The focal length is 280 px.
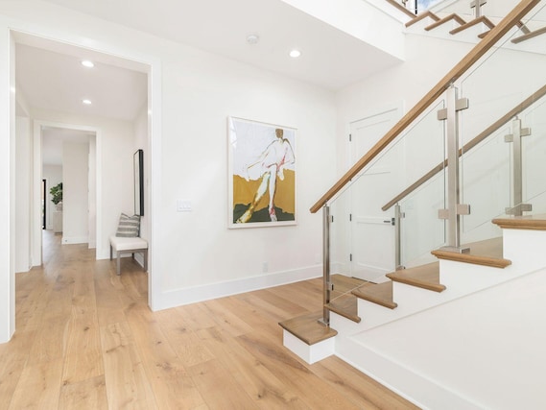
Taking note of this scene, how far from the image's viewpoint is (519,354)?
1226mm

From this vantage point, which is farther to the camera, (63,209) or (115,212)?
(63,209)

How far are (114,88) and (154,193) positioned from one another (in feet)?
7.22

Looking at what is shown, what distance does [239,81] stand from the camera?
137 inches

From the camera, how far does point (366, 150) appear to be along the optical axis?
3907mm

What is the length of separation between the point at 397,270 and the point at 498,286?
722mm

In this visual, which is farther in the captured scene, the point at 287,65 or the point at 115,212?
the point at 115,212

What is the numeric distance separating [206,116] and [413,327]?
2.86 meters

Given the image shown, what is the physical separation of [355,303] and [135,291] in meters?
2.75

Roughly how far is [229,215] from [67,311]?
1.90m

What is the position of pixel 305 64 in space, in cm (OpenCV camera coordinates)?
(41, -176, 355)

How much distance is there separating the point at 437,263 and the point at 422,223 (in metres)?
0.37

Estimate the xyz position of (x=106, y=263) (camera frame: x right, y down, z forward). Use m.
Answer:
(-3.00, 1.05, 5.09)

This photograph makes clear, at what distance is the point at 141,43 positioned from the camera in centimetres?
286

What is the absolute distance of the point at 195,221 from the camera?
3184 mm

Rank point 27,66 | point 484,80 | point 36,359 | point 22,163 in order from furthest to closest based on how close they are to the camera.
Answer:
1. point 22,163
2. point 27,66
3. point 36,359
4. point 484,80

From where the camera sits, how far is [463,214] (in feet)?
5.00

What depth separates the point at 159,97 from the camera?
2.95 meters

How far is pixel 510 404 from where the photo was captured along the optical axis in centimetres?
126

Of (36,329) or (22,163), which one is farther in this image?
(22,163)

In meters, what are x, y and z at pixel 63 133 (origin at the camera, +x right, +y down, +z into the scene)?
(-4.72, -1.60, 6.40)

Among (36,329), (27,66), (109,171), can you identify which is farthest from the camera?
(109,171)

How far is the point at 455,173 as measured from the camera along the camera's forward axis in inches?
61.0
